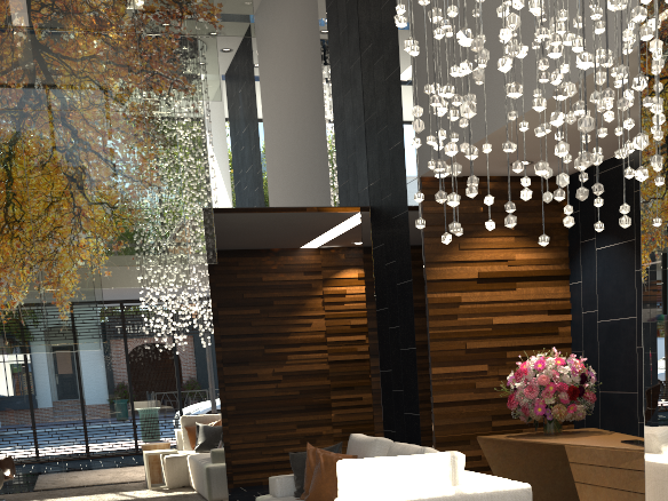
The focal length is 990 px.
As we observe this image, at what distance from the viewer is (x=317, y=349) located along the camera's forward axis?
40.2ft

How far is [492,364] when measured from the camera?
822cm

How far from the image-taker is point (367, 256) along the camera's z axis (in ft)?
31.8

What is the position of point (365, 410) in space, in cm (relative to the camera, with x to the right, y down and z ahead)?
(38, 193, 1231)

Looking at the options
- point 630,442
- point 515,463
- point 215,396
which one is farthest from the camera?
point 215,396

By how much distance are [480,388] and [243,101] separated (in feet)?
10.8

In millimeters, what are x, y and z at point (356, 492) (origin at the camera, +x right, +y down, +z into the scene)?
(107, 1225, 5047)

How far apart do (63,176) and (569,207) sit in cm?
506

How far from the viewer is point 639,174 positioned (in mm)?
3108

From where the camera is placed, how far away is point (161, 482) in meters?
8.75

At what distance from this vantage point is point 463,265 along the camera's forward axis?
27.1 ft

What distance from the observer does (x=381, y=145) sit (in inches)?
362

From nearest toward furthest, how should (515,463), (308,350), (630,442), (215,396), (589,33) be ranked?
(589,33), (630,442), (515,463), (215,396), (308,350)

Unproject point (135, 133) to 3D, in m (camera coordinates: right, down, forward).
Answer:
(-1.50, -0.84, 8.19)

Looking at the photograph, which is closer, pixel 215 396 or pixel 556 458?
pixel 556 458

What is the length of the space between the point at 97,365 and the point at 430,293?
2962mm

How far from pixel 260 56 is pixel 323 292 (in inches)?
142

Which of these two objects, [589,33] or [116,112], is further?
[116,112]

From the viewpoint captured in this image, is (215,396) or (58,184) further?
(215,396)

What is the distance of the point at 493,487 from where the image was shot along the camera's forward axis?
5.02m

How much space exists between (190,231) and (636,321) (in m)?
3.53

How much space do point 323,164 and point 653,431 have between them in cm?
518

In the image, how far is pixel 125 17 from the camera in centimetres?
828
